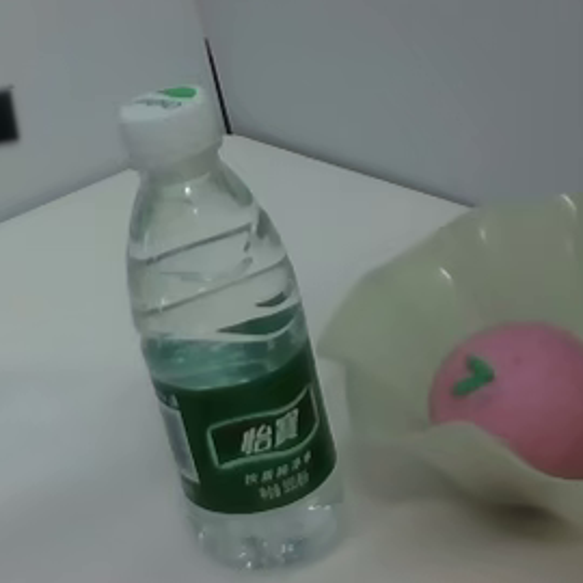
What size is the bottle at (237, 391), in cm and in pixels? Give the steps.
Actual size ≈ 18.0 cm
Edges: (162, 90), (281, 564)
Apparent size = √((281 - 162)² + (564 - 90)²) = 489 px
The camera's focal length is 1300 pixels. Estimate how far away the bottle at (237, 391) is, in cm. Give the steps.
Depth = focal length · actual size / apparent size = 1300 · 18.0 / 489 = 47.9 cm
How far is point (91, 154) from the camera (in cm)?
94.2
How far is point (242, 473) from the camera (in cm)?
46.6
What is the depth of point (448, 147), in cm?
73.7
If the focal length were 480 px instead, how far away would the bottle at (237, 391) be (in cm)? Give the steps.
Depth = focal length · actual size / apparent size = 480 · 18.0 / 489 = 17.7 cm
